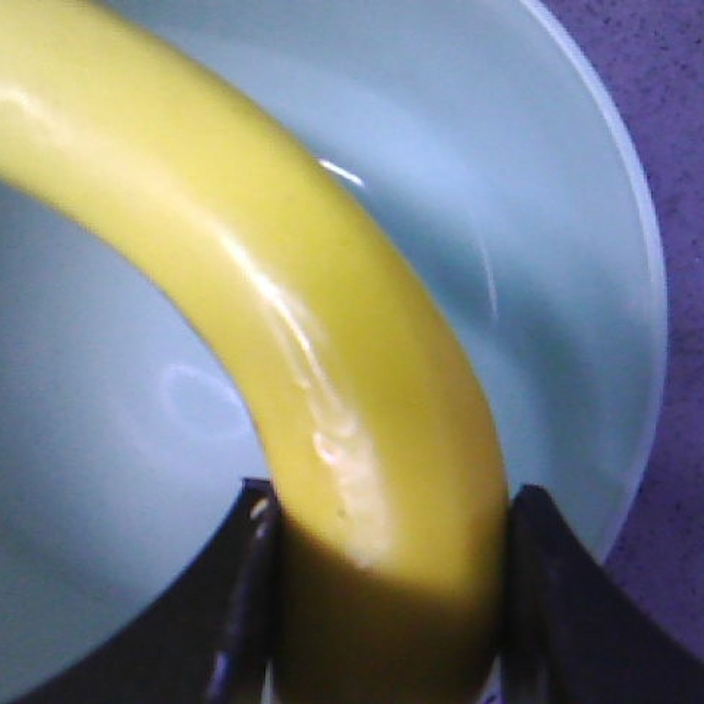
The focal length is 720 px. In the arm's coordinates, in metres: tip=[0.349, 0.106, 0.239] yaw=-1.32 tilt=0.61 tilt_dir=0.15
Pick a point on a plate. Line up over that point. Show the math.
Plate: at (78, 439)
Where the gripper would land: (379, 531)
Offset right in the picture: about -0.080 m
Offset up in the picture: about 0.027 m
Picture right, in the arm's axes = (cos(yaw), sin(yaw)) = (cos(-1.32), sin(-1.32)) = (0.248, -0.969)
Picture up, in the arm's axes = (-sin(yaw), cos(yaw)) = (0.969, 0.248)
Move = offset right * picture right + offset up * picture up = -0.080 * (0.248, -0.969) + 0.027 * (0.969, 0.248) = (0.006, 0.084) m
Goal = tip + move = (0.349, 0.106) + (0.006, 0.084) = (0.355, 0.190) m
Length of the move = sqrt(0.006^2 + 0.084^2) = 0.084 m
Lined up before moving (within 0.02 m)? 0.084 >= 0.02, so no
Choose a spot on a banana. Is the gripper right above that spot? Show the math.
Banana: at (52, 94)
Where the gripper would land: (379, 531)
Offset right in the picture: about -0.041 m
Offset up in the picture: about 0.054 m
Picture right, in the arm's axes = (cos(yaw), sin(yaw)) = (cos(-1.32), sin(-1.32)) = (0.248, -0.969)
Picture up, in the arm's axes = (-sin(yaw), cos(yaw)) = (0.969, 0.248)
Move = offset right * picture right + offset up * picture up = -0.041 * (0.248, -0.969) + 0.054 * (0.969, 0.248) = (0.042, 0.053) m
Goal = tip + move = (0.349, 0.106) + (0.042, 0.053) = (0.391, 0.159) m
Length of the move = sqrt(0.042^2 + 0.053^2) = 0.068 m
Lined up (within 0.02 m)? 0.068 >= 0.02, so no
